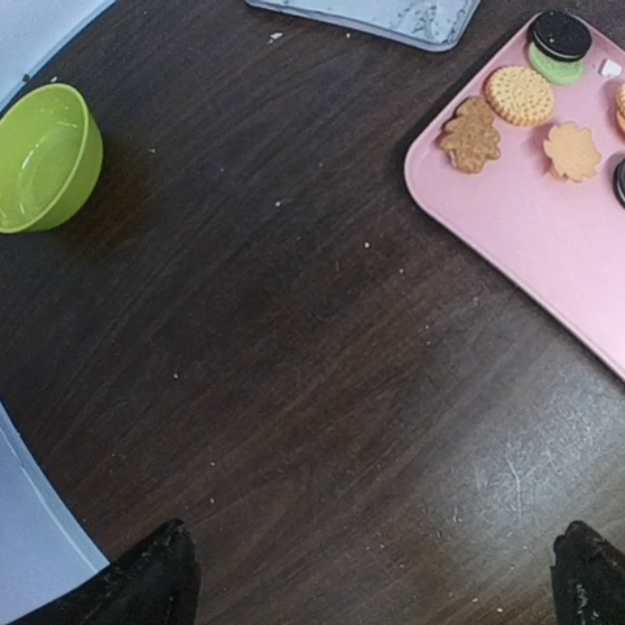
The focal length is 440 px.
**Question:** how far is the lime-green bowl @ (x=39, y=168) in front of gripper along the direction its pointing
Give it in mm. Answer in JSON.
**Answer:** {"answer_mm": 225}

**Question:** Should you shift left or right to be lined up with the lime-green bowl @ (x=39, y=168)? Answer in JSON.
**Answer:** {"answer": "left"}

